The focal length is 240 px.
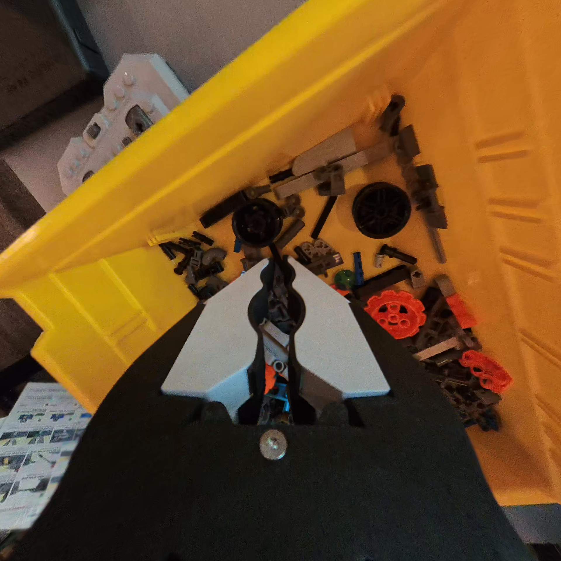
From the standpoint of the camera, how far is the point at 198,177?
0.313ft

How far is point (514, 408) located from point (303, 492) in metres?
0.201

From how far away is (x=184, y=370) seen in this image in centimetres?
7.0

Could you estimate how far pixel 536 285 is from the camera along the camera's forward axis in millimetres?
95

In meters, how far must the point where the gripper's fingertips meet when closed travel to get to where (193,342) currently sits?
0.087

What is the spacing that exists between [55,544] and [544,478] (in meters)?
0.270

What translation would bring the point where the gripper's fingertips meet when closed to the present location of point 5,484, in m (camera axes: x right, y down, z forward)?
(-0.840, 0.640, 0.567)

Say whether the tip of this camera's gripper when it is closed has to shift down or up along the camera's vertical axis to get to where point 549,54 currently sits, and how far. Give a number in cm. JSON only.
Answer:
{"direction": "up", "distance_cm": 4.3}

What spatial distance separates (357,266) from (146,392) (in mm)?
141

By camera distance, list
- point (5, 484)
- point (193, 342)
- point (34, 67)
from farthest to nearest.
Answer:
point (5, 484) > point (34, 67) > point (193, 342)

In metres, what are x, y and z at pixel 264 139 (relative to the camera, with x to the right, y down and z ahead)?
(-0.006, -0.055, 0.092)

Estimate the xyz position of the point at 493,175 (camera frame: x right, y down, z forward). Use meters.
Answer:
(0.082, -0.040, 0.091)

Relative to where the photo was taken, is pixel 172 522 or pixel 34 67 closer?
pixel 172 522

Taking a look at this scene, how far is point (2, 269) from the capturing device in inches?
3.54

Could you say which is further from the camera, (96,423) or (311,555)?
(96,423)

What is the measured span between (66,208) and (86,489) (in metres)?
0.077

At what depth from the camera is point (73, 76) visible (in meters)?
0.134

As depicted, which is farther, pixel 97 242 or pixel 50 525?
pixel 97 242

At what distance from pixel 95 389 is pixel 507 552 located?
0.153m

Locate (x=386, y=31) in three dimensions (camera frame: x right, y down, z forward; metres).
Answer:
(0.029, -0.067, 0.064)

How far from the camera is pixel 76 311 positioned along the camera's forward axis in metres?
0.123

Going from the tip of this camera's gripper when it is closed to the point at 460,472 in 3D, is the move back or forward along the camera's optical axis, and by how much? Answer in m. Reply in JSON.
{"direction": "back", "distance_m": 0.104}

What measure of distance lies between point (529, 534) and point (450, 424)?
0.384m

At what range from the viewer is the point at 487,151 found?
89 millimetres

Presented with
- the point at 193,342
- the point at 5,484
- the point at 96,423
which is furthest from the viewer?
the point at 5,484

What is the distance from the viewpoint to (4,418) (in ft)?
2.679

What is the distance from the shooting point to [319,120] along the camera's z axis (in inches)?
4.04
